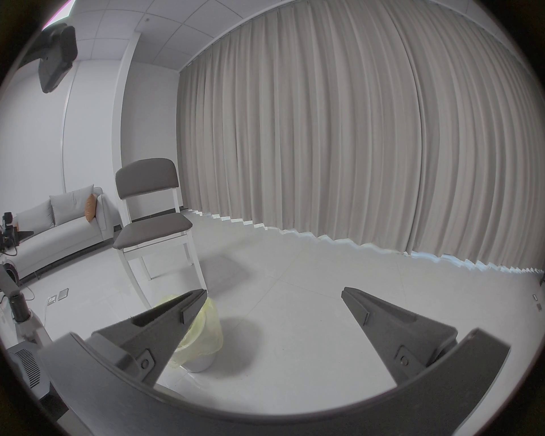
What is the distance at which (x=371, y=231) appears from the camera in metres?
1.139

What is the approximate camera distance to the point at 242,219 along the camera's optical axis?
192.5cm

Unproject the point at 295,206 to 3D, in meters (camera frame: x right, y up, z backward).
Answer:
(0.235, 0.119, -1.461)

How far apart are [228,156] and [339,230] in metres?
1.566

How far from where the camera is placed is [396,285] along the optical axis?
2.330 ft

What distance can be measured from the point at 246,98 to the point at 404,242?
2210 millimetres

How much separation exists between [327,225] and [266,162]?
89.8 cm

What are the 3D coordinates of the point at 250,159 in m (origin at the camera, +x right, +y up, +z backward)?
(-0.241, 0.660, -1.554)

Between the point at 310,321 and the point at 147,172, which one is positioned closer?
the point at 310,321

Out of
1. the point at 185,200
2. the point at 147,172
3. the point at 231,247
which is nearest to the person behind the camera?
the point at 147,172

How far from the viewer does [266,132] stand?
1393mm

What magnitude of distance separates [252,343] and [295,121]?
1656 mm

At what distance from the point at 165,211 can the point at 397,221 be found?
3.360 metres

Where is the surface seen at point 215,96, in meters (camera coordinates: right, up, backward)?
(-0.792, 1.693, -1.593)

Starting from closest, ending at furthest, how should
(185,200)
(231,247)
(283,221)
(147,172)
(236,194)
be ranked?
(147,172) → (231,247) → (283,221) → (236,194) → (185,200)

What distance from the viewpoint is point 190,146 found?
211.6cm

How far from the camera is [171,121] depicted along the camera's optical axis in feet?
7.023

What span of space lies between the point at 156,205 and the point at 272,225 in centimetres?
220.2

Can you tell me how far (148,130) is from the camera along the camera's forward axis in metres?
1.838

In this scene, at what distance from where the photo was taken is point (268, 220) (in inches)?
66.84

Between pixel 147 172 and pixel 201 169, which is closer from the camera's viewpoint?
pixel 147 172

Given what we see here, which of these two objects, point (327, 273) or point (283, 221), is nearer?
point (327, 273)

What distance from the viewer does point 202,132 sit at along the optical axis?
6.260 feet
